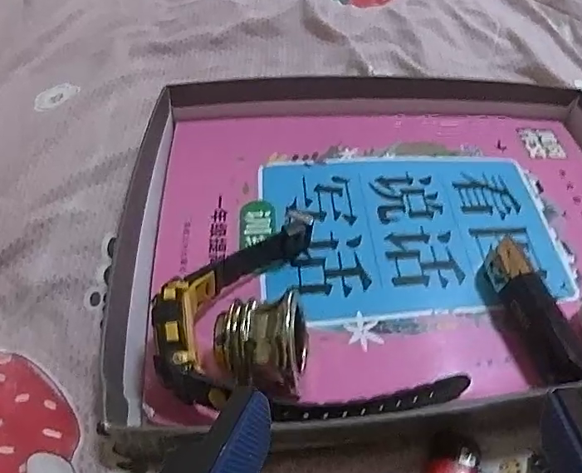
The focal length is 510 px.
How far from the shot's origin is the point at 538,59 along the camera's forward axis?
39.5 centimetres

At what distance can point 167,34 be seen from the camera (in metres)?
0.416

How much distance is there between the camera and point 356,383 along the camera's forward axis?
0.217 m

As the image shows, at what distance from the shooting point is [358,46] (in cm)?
40.9

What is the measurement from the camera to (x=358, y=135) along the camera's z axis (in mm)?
328

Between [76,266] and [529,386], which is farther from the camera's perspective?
[76,266]

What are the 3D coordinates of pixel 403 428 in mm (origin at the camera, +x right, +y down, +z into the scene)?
(42, 76, 188)

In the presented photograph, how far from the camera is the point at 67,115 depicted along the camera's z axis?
342 millimetres

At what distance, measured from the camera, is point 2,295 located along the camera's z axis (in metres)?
0.249

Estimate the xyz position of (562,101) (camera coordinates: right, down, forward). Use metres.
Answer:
(0.198, -0.105, 0.336)

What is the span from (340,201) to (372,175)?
0.029 metres

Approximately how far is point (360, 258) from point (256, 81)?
14.2 cm

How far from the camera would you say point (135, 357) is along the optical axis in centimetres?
22.0

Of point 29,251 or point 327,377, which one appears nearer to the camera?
point 327,377

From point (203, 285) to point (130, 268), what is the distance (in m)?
0.042

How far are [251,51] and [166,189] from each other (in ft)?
0.547

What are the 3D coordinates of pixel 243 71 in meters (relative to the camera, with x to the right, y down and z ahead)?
(-0.041, -0.128, 0.386)

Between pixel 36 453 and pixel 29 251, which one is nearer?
pixel 36 453

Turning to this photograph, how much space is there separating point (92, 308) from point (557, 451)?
0.223 meters

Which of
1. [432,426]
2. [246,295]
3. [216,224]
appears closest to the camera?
[432,426]

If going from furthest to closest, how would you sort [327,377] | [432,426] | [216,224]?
1. [216,224]
2. [327,377]
3. [432,426]

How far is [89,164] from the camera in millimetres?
311

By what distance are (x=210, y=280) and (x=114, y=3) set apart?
36.6 cm
